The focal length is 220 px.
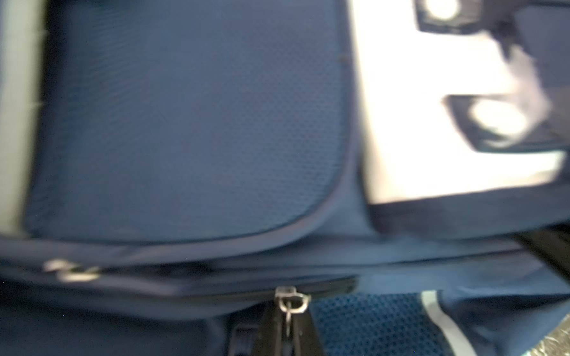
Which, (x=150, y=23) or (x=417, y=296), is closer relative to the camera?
(x=150, y=23)

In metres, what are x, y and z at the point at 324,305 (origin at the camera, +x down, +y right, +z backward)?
(0.059, 0.019, -0.106)

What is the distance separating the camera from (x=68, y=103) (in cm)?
6.1

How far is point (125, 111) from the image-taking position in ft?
0.200

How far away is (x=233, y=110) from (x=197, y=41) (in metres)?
0.024

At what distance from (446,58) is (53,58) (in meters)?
0.124

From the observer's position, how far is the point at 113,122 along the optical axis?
6.0 centimetres

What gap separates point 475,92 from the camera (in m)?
0.073

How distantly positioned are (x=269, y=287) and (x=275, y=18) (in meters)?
0.088

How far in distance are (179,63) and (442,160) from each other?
8.5 cm

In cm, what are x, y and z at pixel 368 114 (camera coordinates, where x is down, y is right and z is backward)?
(-1.9, 2.7, -6.9)

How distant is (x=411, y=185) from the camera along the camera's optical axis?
6.8cm

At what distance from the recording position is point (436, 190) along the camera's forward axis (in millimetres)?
68

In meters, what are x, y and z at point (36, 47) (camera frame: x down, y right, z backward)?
(-0.034, -0.070, -0.061)

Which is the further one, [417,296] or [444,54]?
[417,296]

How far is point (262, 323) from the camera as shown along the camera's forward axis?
0.073 metres

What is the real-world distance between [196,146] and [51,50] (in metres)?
0.051

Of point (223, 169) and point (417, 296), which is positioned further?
point (417, 296)

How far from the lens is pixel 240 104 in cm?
6.2

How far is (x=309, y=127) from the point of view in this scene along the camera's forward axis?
0.062 meters

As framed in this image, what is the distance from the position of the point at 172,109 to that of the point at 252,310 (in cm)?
8.4
